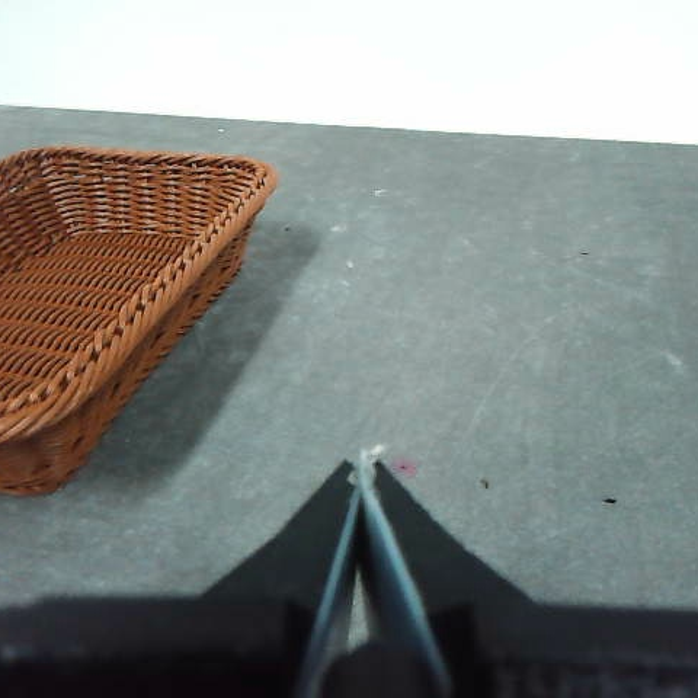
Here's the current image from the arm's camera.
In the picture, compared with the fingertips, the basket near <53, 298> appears higher.
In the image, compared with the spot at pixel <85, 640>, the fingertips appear higher.
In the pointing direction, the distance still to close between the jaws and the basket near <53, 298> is 27.0 cm.
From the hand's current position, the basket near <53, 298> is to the left.
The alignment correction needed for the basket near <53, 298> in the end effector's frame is 19.2 cm to the left and 4.5 cm down.
